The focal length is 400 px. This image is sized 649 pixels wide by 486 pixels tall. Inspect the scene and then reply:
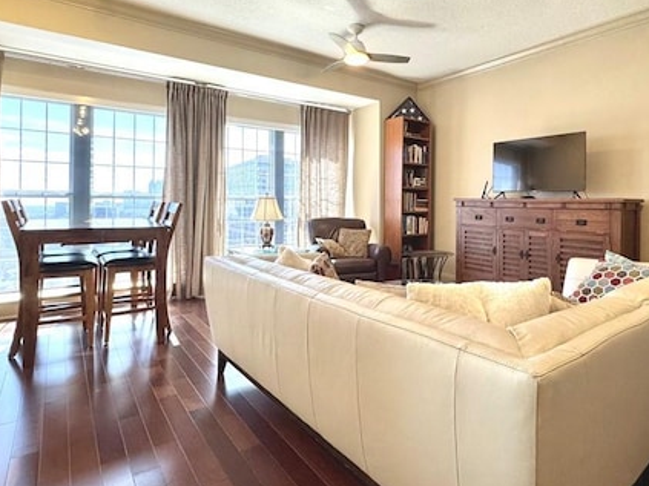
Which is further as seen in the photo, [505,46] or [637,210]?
[505,46]

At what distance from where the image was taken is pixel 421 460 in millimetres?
1204

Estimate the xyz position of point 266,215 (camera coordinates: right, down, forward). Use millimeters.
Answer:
(-607, -330, 4439)

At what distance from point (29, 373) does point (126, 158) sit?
251 cm

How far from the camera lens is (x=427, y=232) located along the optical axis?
5380 millimetres

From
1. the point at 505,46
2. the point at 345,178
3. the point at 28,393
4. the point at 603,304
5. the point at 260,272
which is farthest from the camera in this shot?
the point at 345,178

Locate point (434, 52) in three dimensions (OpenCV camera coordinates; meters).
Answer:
(1.25, -2.15, 4.25)

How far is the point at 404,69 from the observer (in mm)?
4888

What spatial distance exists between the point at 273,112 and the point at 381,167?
1.60 metres

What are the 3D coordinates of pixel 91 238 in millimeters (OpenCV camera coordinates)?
(-1651, -60, 3066)

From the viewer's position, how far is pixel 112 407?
237cm

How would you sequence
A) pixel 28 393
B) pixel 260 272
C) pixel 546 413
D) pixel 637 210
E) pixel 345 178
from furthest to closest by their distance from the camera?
1. pixel 345 178
2. pixel 637 210
3. pixel 28 393
4. pixel 260 272
5. pixel 546 413

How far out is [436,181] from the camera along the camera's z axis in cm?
538

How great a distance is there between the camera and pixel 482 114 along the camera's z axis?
4659 millimetres

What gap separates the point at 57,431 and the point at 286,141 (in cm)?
413

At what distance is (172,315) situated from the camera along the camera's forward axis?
13.6 feet

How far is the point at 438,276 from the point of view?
201 inches

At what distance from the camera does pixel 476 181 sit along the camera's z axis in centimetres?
480

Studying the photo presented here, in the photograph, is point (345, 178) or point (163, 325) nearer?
point (163, 325)

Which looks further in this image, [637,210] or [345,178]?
[345,178]

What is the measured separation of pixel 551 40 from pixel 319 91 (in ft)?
8.49

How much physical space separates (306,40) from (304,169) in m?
1.77

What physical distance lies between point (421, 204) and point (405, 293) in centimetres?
391
